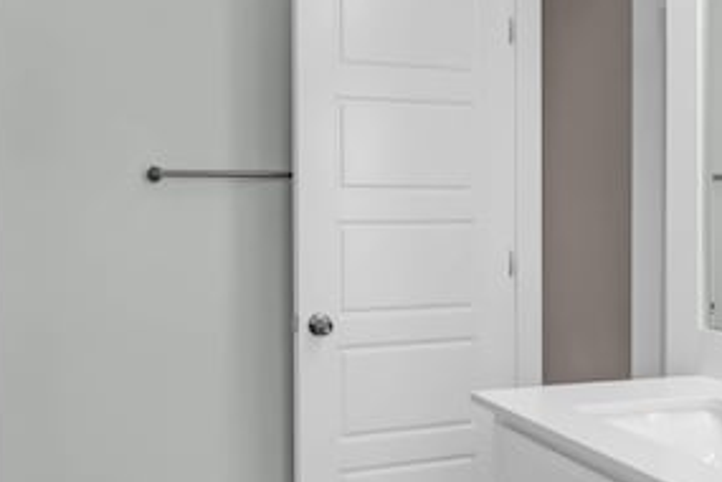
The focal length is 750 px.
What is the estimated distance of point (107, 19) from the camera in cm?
214

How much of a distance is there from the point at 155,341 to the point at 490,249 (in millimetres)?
1066

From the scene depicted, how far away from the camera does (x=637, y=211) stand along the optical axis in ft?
7.68

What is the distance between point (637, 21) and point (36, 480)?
2.23 meters

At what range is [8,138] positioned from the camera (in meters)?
2.06

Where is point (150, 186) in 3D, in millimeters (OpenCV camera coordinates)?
(-631, -163, 2193)

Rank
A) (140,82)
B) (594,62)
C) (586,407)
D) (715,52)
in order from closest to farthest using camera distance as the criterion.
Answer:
(586,407)
(715,52)
(140,82)
(594,62)

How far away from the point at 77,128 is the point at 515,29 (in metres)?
1.39

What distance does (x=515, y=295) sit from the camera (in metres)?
2.46

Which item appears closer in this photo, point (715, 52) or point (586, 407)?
point (586, 407)

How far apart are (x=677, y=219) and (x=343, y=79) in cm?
96

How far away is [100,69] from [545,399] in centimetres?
153

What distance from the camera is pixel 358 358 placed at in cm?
221

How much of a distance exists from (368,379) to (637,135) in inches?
42.8

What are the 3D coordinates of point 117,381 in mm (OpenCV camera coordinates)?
(-723, 415, 2176)

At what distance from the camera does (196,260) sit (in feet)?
7.38

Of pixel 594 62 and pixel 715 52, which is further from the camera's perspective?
pixel 594 62

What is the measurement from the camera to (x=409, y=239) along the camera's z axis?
7.43 ft

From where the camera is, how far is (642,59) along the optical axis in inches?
91.6

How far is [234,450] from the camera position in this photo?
7.57 feet

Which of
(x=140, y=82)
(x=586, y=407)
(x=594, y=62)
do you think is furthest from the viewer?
(x=594, y=62)

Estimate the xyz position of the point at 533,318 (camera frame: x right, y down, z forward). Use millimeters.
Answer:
(540, 245, 2482)

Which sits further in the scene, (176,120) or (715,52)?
(176,120)
